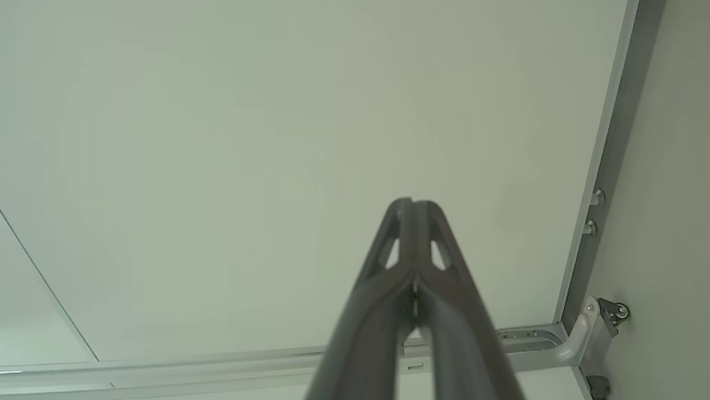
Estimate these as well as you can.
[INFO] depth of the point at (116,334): 112.0 centimetres
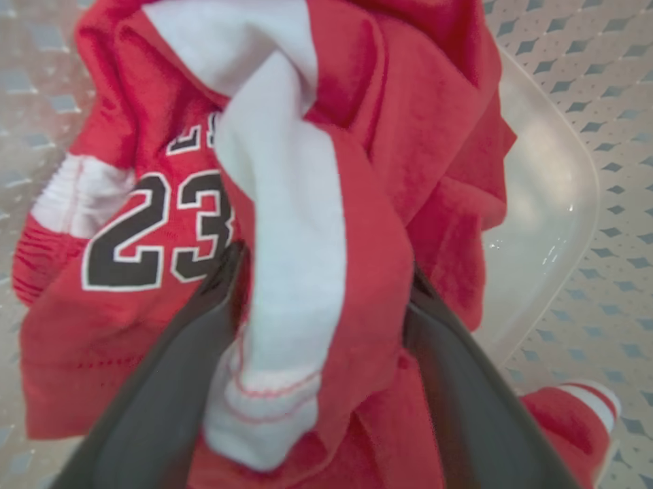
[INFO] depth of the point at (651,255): 15.2 centimetres
